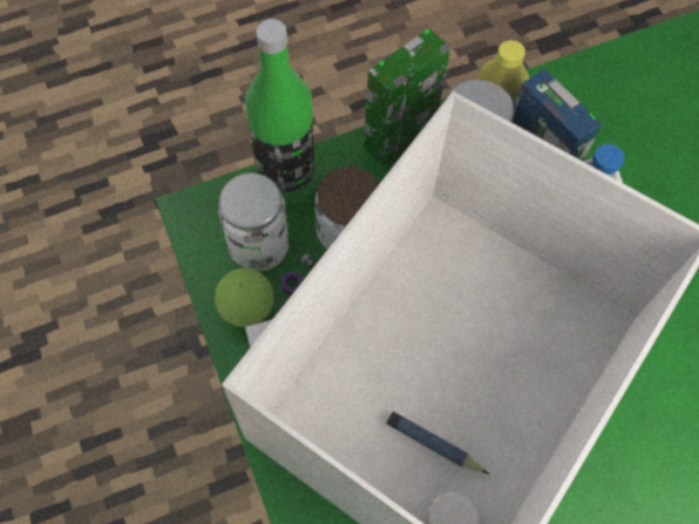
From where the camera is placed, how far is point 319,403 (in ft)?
3.199

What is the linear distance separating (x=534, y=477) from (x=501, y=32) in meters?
1.634

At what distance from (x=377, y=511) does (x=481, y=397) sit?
0.814ft

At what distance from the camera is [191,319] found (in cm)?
194.1

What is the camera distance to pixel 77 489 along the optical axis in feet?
5.811

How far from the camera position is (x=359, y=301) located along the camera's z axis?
1.030 meters

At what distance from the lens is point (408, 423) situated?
950mm

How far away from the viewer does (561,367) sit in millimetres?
1000

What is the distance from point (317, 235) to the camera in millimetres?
1071

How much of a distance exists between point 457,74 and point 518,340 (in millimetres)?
1375

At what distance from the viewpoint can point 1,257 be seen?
200.0 centimetres

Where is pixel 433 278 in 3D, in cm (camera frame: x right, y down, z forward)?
(10.4, 2.1, 104.5)

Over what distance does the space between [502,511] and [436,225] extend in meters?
0.359

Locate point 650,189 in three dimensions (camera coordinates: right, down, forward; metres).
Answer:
(0.391, -0.095, 1.107)

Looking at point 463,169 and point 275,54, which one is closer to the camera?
point 275,54

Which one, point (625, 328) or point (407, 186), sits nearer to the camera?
point (407, 186)

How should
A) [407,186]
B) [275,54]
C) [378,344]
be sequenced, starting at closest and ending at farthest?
1. [275,54]
2. [407,186]
3. [378,344]
